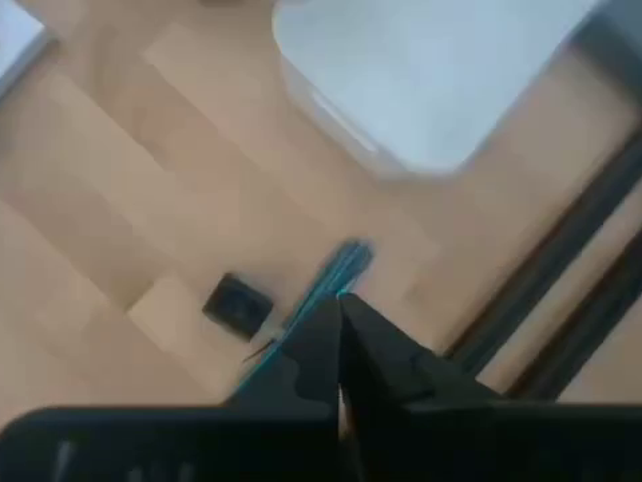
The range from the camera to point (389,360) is 71 millimeters.
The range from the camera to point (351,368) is 91 millimeters.
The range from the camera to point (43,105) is 294 millimeters.
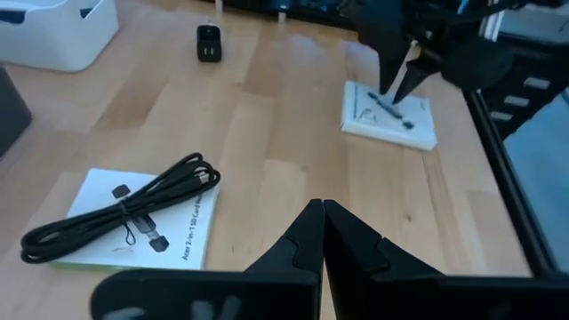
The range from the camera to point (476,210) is 320 millimeters.
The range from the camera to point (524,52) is 517 millimeters.
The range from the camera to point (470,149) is 377 millimeters.
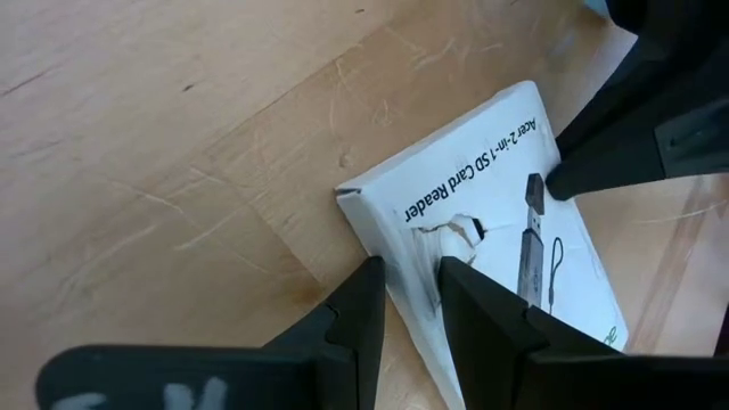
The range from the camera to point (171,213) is 78 millimeters.
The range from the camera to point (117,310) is 72 millimeters.
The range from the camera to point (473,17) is 131 millimeters.
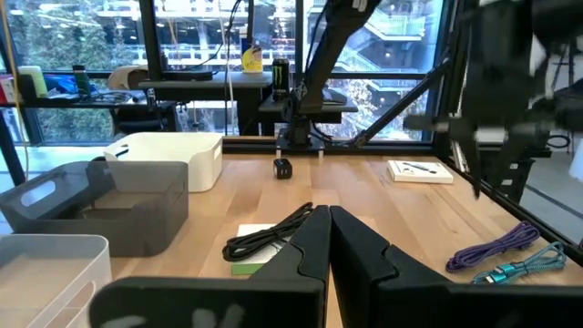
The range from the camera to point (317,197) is 534 millimeters.
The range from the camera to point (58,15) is 2766 millimeters.
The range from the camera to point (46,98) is 1809 millimeters.
